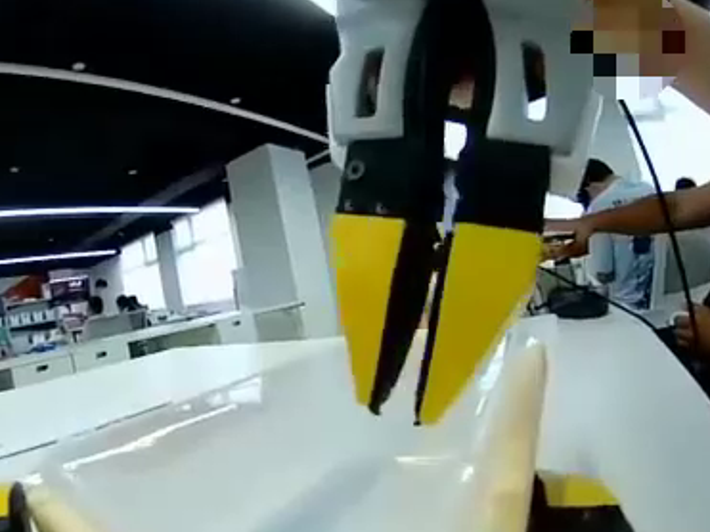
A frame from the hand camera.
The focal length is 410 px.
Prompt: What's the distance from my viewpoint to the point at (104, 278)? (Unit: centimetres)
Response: 518.0 cm

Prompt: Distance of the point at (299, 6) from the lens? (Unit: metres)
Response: 2.535 m

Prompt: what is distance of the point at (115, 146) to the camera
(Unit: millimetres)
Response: 3536 mm

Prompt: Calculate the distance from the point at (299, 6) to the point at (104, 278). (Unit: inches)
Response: 188.0 in

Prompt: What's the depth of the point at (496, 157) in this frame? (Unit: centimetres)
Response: 8.8 cm

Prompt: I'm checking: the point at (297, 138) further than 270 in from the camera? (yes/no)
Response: no

